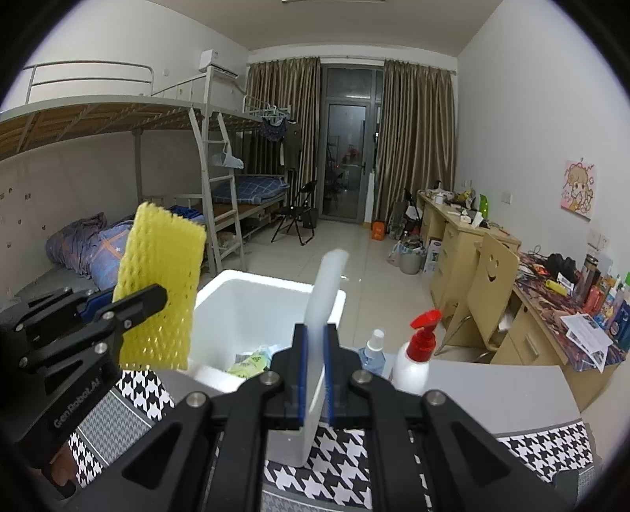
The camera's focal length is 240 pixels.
Now determine: the small spray bottle at (374, 354) or the pump bottle at (414, 362), which is farther from the camera?
Answer:
the small spray bottle
Now determine: pixel (487, 326) or the thin white foam sheet at (324, 291), which is farther from the camera?
Answer:
pixel (487, 326)
Now determine: pixel (375, 80) or the white foam box at (252, 291), which is farther from the camera?
Answer:
pixel (375, 80)
Now determine: pixel (180, 114) or the houndstooth cloth at (341, 462), which is farther from the camera?
Answer:
pixel (180, 114)
Now determine: pixel (359, 221) or pixel (130, 226), which is farther from the camera?
Answer:
pixel (359, 221)
Now determine: pixel (323, 132) or pixel (501, 177), which is farther from the camera?
Answer:
pixel (323, 132)
